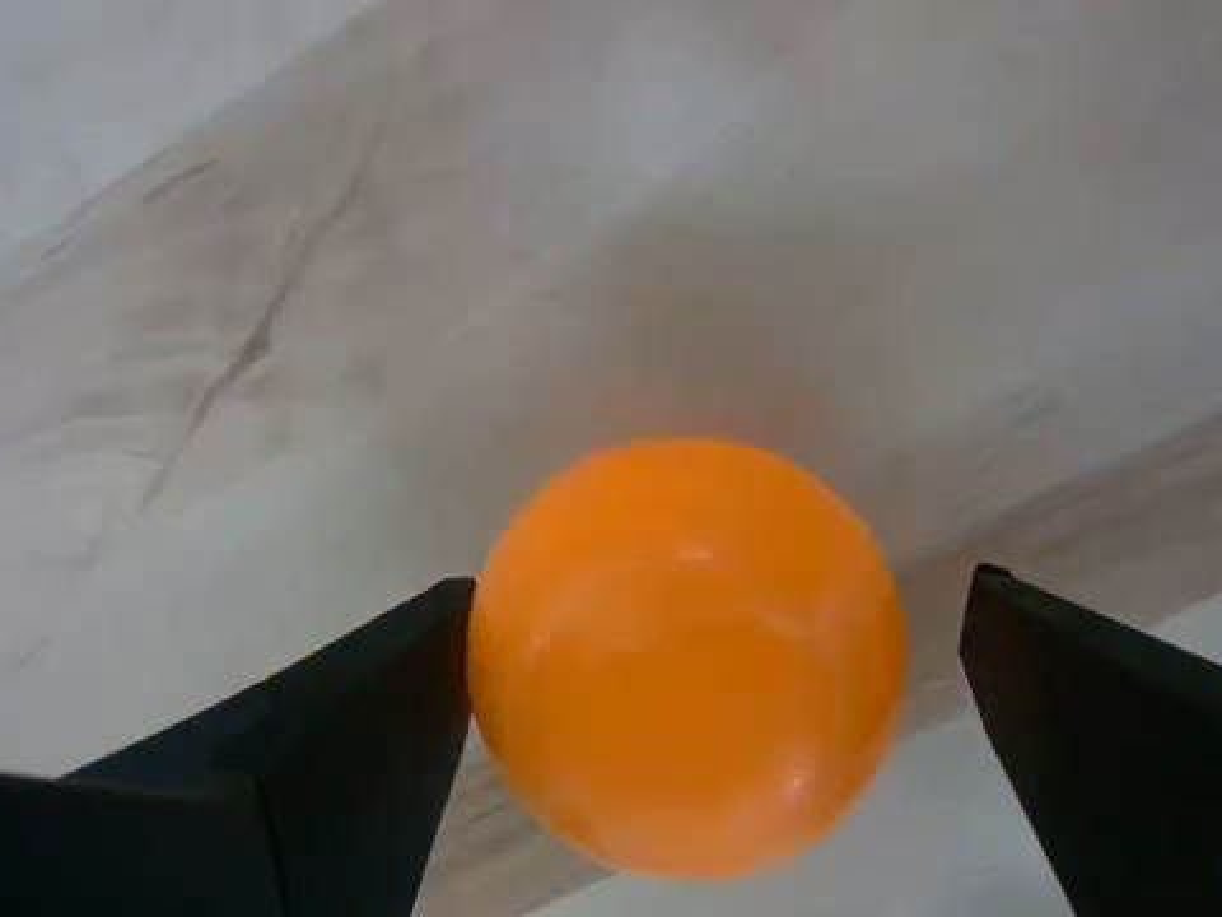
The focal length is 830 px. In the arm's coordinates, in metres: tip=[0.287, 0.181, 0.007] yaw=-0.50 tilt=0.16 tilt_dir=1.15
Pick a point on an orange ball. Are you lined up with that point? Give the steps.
Orange ball: pixel (686, 655)
Where the gripper would land: (715, 610)
Offset right in the image ≈ -0.005 m
Offset up in the image ≈ 0.003 m
Image right, in the arm's axes = (cos(yaw), sin(yaw)) = (cos(-0.50), sin(-0.50)) = (0.878, -0.479)
Image up, in the arm's axes = (-sin(yaw), cos(yaw)) = (0.479, 0.878)
Move = offset right × image right + offset up × image up = -0.005 × (0.878, -0.479) + 0.003 × (0.479, 0.878) = (-0.003, 0.005) m
New position = tip + move = (0.287, 0.181) + (-0.003, 0.005) = (0.284, 0.186) m
Length of the move = √((-0.003)² + 0.005²) = 0.006 m
Lined up (within 0.02 m)? 0.006 < 0.02, so yes
